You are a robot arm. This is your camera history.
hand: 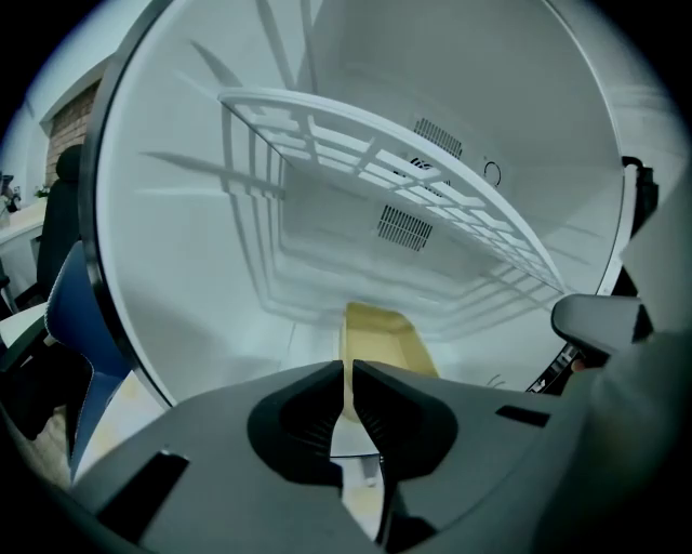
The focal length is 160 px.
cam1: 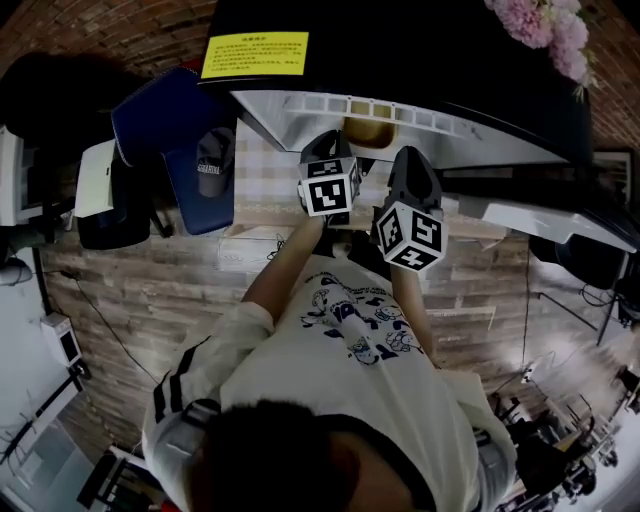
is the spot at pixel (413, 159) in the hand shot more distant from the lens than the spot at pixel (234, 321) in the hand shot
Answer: Yes
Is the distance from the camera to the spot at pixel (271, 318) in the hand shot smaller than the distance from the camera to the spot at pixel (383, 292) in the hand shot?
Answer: Yes
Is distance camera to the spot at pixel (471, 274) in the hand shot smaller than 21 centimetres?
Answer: No
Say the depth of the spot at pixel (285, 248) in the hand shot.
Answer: 23.0 centimetres.
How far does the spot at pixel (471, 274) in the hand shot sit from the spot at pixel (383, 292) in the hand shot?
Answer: roughly 18.1 centimetres
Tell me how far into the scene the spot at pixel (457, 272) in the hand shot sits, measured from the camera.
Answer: Depth: 27.9 centimetres.
